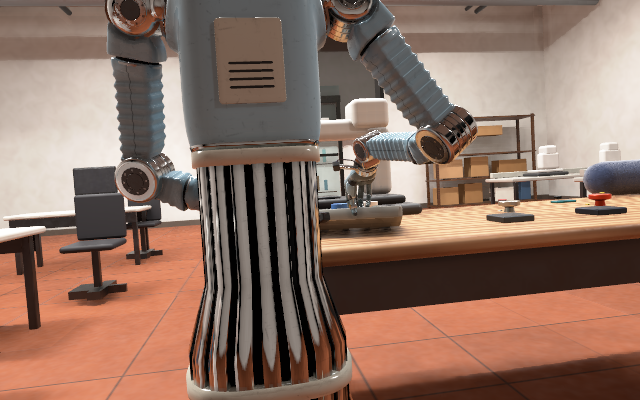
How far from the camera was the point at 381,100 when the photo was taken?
201.7cm

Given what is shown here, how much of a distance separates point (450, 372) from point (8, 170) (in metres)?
11.776

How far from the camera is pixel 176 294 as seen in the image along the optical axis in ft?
12.937

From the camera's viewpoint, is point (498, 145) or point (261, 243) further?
point (498, 145)

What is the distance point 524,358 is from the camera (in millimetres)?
2185

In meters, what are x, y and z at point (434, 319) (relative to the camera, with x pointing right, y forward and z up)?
(0.748, 2.847, -0.780)

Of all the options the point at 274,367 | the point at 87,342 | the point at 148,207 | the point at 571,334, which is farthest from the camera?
the point at 148,207

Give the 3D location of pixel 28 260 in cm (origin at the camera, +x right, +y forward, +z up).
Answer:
(-209.3, 313.0, -43.4)

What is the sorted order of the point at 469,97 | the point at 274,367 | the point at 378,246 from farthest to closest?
the point at 469,97, the point at 378,246, the point at 274,367

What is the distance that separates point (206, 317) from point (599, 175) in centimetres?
220.4

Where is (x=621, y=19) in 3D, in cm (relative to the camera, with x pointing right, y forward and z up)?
(681.1, 984.9, 407.7)

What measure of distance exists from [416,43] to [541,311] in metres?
10.386

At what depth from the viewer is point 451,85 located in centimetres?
1209.5

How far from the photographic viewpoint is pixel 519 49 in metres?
12.362

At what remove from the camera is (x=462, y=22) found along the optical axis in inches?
475.43

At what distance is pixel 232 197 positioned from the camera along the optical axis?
0.697 metres

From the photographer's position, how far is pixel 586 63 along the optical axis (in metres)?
10.945

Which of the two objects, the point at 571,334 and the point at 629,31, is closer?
the point at 571,334

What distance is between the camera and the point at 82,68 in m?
10.646

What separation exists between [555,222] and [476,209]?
2.000 ft

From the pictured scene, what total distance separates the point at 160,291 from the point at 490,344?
2974mm

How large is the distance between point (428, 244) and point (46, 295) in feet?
14.179

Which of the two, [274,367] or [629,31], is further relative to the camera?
[629,31]
